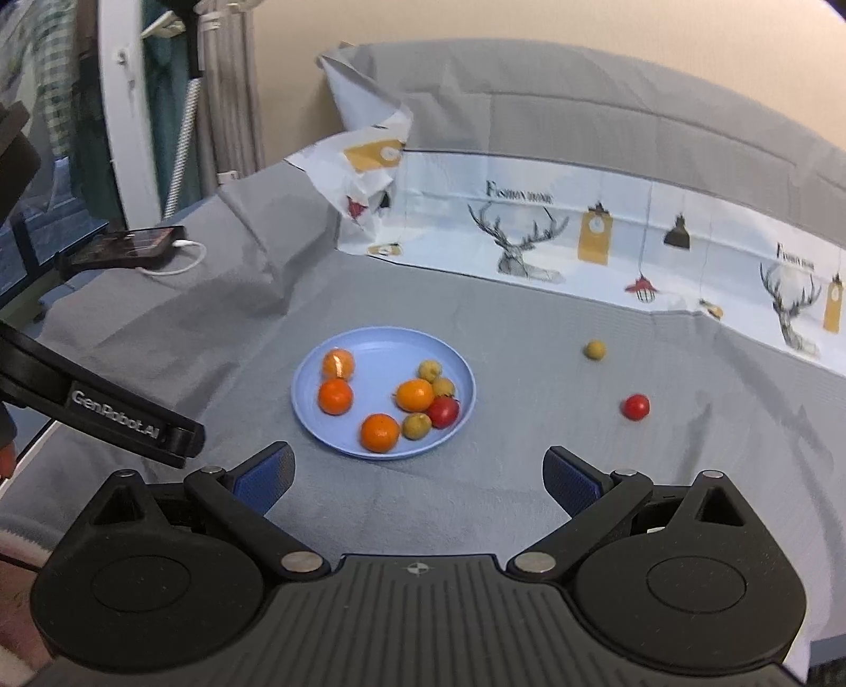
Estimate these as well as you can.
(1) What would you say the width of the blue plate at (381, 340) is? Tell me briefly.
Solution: roughly 0.194 metres
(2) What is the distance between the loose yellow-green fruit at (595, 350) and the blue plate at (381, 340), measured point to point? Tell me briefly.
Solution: About 0.279 metres apart.
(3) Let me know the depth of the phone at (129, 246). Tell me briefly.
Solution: 0.361 metres.
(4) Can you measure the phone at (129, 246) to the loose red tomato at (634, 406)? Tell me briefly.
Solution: Roughly 0.620 metres in a straight line.
